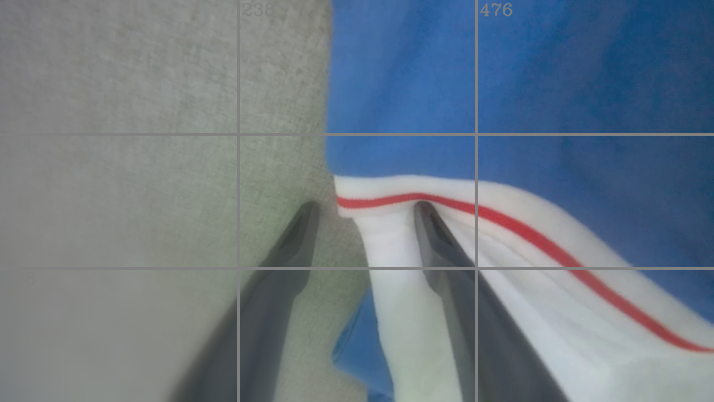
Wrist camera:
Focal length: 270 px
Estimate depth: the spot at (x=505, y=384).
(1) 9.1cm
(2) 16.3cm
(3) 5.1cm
(3) 5.1cm
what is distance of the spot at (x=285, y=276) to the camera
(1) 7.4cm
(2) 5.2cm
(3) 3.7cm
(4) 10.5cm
(1) 7.4cm
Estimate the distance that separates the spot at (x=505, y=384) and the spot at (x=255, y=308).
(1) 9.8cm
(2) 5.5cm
(2) 5.5cm
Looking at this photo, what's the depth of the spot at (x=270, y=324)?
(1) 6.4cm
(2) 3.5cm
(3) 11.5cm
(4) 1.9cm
(1) 6.4cm
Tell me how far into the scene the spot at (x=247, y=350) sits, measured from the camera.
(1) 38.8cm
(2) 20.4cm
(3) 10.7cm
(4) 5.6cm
(4) 5.6cm
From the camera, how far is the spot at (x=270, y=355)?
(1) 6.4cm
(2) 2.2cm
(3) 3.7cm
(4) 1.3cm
(1) 6.4cm
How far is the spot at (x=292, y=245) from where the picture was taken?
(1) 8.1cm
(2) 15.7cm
(1) 8.1cm
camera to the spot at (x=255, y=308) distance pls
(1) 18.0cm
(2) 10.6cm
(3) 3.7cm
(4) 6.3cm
(4) 6.3cm
